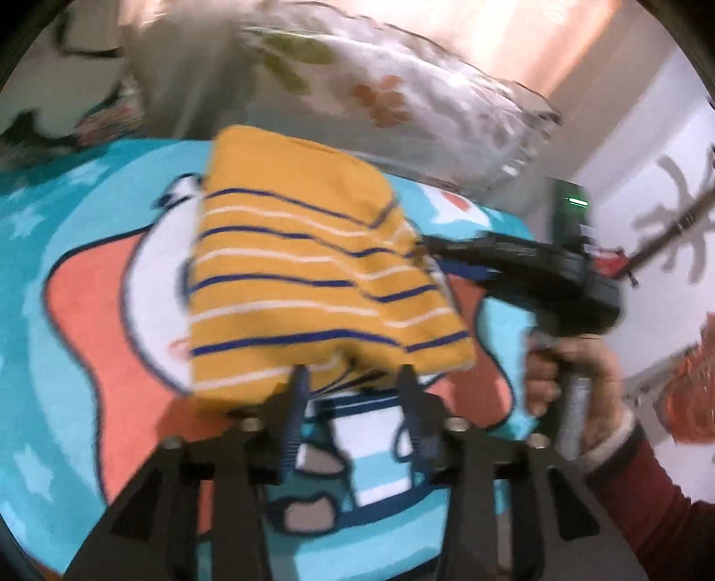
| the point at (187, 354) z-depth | 17.8 centimeters |
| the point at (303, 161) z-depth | 24.5 centimeters |
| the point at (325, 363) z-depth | 17.2 centimeters |
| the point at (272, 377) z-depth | 15.8 centimeters |
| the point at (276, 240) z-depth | 19.2 centimeters |
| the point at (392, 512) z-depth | 18.3 centimeters |
